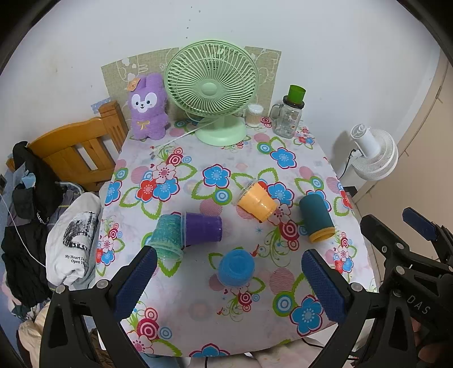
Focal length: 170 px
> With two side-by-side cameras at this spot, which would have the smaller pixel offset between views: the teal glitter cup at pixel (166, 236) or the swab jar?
the swab jar
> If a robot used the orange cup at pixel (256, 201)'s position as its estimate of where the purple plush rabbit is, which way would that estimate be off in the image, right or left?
right
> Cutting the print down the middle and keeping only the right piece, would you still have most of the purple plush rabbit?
no
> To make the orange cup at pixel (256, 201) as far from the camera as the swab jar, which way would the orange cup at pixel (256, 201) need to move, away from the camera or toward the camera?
away from the camera
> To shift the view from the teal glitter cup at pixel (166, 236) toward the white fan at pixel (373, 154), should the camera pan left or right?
right
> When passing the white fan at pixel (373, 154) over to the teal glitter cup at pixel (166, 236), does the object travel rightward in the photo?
no
